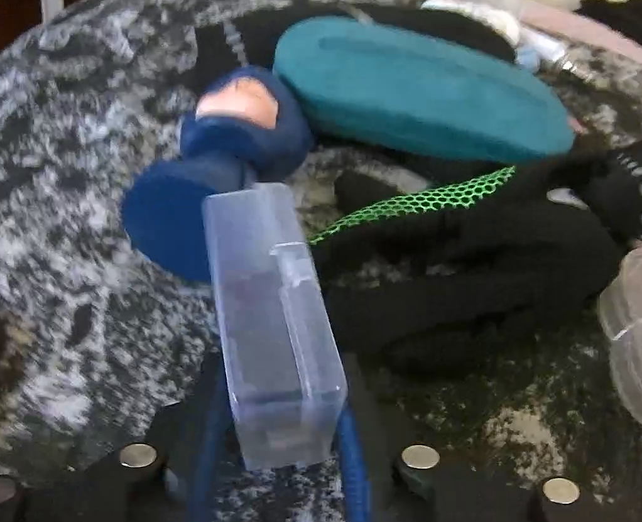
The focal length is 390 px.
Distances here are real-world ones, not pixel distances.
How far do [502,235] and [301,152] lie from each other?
8.7 centimetres

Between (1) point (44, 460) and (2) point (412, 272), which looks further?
(2) point (412, 272)

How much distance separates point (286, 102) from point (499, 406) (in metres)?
0.144

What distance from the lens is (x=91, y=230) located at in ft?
0.538

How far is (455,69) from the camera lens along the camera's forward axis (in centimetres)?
19.4

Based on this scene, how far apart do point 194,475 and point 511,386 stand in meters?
0.117

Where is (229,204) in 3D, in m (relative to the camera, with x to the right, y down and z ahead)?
(-0.026, -0.016, 0.121)

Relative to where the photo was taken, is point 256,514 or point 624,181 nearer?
point 256,514

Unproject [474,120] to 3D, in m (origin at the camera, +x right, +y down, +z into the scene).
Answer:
(0.072, -0.064, 0.187)

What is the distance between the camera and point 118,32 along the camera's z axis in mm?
294

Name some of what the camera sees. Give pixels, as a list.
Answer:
- clear case (273, 315)

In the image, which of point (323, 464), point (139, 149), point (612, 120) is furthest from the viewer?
point (612, 120)

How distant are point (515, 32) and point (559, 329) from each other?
0.253 m

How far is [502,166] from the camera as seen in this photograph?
19.0 centimetres

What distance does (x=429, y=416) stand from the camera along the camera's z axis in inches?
5.24

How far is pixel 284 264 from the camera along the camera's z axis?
0.110m

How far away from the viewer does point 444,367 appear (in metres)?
0.139

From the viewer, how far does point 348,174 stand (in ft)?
0.615
